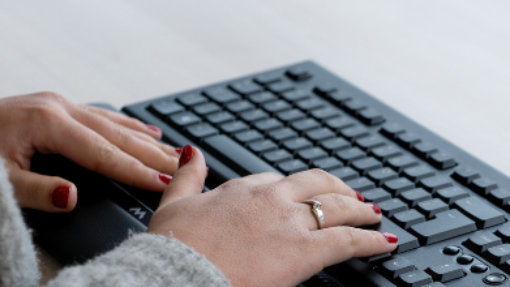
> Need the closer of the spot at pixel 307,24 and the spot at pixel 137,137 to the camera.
the spot at pixel 137,137
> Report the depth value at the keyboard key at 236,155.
109.0 cm
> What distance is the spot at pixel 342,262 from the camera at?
99.7 cm
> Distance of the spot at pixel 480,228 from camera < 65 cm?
no
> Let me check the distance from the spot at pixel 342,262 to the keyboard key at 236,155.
13.7 cm
